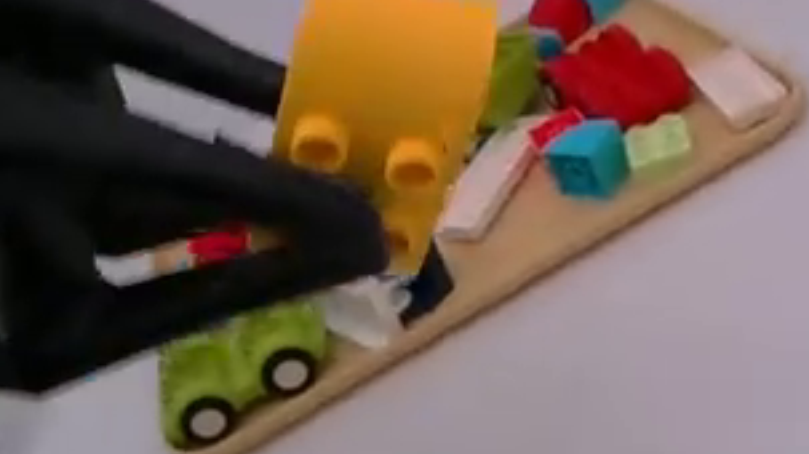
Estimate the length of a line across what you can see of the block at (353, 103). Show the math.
True span ≈ 3.2 cm
Edges: (287, 83), (474, 139)
Span in the image = √((474 - 287)² + (139 - 83)²) = 195 px
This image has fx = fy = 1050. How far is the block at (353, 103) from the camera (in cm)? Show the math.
Distance from the camera = focal length · true span / span in the image = 1050 · 3.2 / 195 = 17.2 cm
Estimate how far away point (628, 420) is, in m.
0.43
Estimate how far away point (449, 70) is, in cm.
17.1
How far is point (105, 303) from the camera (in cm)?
19.7
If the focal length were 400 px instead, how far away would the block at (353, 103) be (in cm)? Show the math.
Distance from the camera = focal length · true span / span in the image = 400 · 3.2 / 195 = 6.6 cm
